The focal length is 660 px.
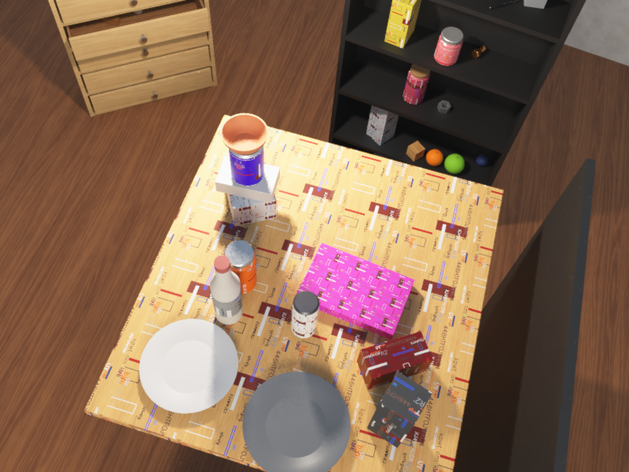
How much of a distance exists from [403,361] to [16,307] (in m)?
1.63

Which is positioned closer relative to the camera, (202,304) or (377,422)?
(377,422)

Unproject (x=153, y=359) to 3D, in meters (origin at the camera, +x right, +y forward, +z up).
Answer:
(-0.330, 1.358, -0.255)

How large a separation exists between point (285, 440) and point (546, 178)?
191.9 cm

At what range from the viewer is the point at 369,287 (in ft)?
4.75

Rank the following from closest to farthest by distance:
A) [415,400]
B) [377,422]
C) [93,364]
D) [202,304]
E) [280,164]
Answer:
[415,400]
[377,422]
[202,304]
[280,164]
[93,364]

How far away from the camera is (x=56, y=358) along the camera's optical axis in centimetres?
228.4

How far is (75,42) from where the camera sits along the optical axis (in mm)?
2382

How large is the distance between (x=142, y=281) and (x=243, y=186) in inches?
44.67

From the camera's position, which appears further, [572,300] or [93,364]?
[93,364]

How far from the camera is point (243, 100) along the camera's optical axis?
9.531 feet

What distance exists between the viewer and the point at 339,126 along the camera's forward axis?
8.292ft

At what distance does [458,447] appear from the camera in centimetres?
195.9

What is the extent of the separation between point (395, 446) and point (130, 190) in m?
1.72

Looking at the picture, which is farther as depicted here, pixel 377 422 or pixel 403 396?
pixel 377 422

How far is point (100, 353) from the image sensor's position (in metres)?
2.30

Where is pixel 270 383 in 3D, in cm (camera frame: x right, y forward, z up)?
(-8.8, 133.9, -29.9)

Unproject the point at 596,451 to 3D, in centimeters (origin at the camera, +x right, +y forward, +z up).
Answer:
(95.1, 222.9, -72.5)

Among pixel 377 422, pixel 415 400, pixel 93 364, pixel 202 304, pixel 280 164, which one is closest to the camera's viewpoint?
pixel 415 400

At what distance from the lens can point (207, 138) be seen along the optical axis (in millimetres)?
2792

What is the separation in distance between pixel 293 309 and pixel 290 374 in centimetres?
14.2

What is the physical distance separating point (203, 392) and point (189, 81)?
182.2 centimetres

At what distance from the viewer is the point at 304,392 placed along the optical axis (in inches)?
52.97
